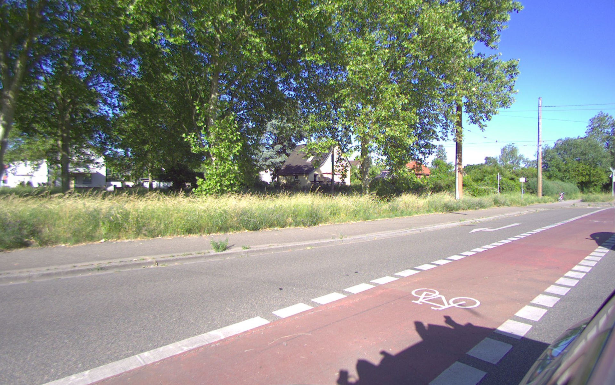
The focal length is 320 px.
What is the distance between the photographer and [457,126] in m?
19.6

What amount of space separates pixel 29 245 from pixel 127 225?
1983 mm

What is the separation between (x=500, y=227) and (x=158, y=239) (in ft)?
39.8

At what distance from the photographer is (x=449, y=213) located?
16.3m

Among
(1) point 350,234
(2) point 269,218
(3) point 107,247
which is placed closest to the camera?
(3) point 107,247

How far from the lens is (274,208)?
1092 centimetres

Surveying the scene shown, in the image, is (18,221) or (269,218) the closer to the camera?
(18,221)

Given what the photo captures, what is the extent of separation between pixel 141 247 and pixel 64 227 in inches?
82.9

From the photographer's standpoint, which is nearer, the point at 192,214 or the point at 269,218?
the point at 192,214

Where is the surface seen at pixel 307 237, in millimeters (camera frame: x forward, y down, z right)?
(9114, 1338, 124)

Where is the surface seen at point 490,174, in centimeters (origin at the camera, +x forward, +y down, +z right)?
(3826, -166, 2255)

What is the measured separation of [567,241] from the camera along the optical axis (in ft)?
29.6

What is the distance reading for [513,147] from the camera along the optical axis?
7145 cm

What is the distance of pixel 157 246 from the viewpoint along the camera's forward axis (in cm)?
759

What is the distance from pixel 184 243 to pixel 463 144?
21.1 metres

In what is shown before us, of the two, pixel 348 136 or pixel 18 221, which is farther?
pixel 348 136

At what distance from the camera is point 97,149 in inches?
1792

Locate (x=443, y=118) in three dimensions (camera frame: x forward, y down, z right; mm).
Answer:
(18106, -3841, 7997)

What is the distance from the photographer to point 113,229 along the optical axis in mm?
8390

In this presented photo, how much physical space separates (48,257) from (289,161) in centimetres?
4707

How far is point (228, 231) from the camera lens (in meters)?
9.74

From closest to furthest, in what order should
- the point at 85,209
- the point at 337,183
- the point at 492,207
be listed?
the point at 85,209
the point at 492,207
the point at 337,183

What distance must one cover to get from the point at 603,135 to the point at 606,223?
2760 inches
